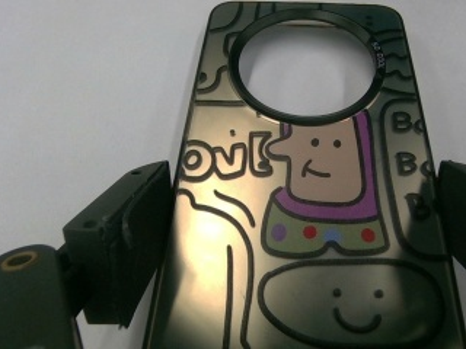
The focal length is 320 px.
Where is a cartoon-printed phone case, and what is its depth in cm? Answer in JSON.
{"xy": [306, 265], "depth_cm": 7.5}
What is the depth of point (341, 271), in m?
0.074
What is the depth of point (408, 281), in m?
0.073
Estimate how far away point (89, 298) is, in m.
0.064
